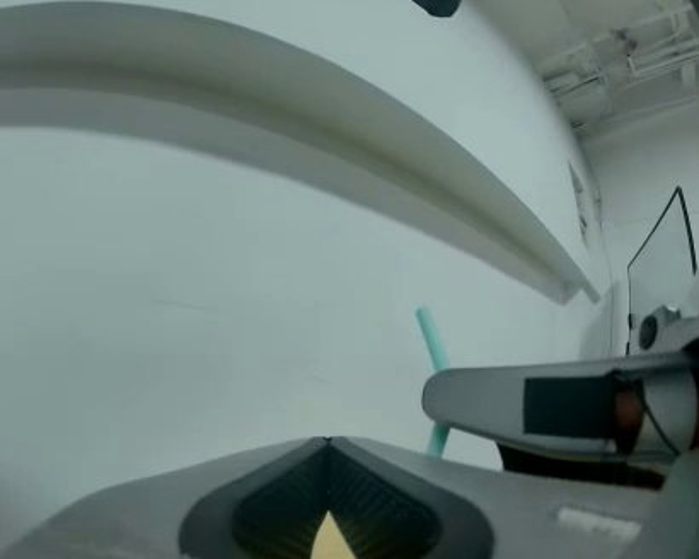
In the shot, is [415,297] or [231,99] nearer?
[231,99]

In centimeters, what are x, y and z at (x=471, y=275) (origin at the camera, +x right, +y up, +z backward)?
(37.4, 1.7, -76.7)

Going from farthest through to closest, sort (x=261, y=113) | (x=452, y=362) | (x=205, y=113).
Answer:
(x=452, y=362) → (x=261, y=113) → (x=205, y=113)

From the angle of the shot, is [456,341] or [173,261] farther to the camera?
[456,341]

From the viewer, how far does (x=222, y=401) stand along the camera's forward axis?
35.6cm

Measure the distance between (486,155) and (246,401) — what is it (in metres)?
0.756

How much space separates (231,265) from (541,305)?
134.7 cm

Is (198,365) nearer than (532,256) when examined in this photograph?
Yes

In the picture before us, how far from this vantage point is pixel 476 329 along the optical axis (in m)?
0.760

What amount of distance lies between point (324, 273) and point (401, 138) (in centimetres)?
34.3

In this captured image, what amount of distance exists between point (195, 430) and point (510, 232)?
111.5 cm

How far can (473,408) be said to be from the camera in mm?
98

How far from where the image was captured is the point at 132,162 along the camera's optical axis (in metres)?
0.315

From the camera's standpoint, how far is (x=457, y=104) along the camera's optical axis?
558mm

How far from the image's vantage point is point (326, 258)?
49.4 cm

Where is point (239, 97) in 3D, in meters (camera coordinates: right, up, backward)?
(-0.203, 0.362, -0.424)

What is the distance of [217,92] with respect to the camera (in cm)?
40.1

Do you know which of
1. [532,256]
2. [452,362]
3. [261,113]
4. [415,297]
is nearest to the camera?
[261,113]

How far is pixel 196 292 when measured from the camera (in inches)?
14.08

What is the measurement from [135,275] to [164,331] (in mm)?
97

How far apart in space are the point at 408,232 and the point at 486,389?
0.562m

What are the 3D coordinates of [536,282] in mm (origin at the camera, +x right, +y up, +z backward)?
(876, 2, -1095)

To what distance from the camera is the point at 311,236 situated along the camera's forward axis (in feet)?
1.576
